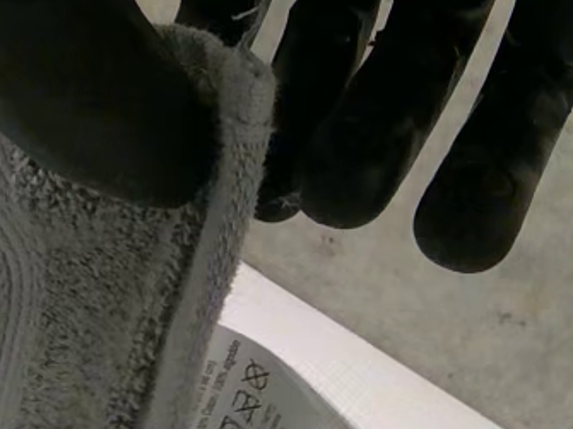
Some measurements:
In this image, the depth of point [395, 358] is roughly 29.7 in.
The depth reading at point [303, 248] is 30.7 in.
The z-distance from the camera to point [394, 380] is 27.7 in.
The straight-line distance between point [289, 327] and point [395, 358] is 5.5 in.
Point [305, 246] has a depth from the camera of 30.7 in.
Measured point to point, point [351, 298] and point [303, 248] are 3.1 in apart.
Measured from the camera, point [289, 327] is 27.5 in away.
